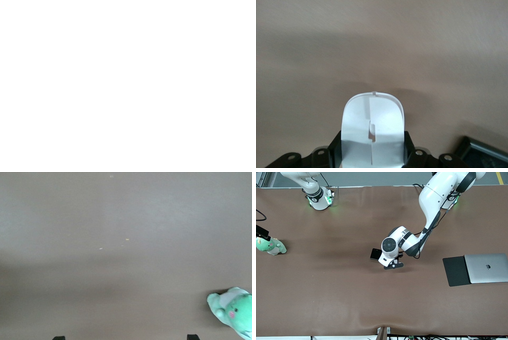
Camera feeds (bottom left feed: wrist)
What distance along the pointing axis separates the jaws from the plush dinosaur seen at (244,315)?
Approximately 26.9 cm.

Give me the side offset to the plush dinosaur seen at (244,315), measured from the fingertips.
Right by 24.0 cm.

